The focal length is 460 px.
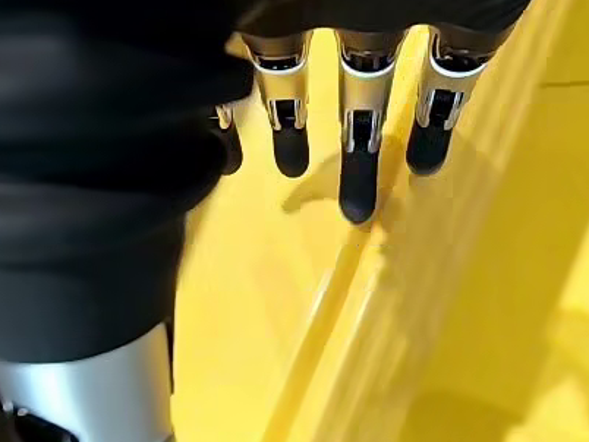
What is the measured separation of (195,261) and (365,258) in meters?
0.122

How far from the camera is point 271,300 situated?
0.200 metres

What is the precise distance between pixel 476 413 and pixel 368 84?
1.330ft

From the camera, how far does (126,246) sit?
2.38 inches

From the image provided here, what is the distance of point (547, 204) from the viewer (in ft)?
1.452

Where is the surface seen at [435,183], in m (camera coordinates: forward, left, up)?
(0.163, -0.051, 0.013)

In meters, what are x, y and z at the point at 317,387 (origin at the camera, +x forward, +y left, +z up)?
(0.159, -0.008, -0.058)

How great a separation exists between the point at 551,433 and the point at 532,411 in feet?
0.074

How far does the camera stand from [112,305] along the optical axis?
0.064 meters

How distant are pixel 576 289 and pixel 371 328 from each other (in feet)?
1.124

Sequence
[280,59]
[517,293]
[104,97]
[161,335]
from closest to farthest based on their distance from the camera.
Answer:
[104,97], [161,335], [280,59], [517,293]

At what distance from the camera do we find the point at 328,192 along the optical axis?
195 mm

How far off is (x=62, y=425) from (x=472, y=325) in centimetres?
44.5

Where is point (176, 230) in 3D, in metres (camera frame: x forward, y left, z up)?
(0.067, 0.016, -0.001)

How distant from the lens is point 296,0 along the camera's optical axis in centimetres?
8.0

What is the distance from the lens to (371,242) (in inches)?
6.31

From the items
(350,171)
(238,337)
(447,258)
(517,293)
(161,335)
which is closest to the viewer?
(161,335)

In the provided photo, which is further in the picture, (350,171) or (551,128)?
(551,128)

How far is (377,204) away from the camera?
0.161 m

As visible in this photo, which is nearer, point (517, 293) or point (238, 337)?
point (238, 337)

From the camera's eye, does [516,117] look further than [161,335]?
Yes

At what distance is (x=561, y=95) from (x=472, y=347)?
0.276 m

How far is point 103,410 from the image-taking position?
72 mm
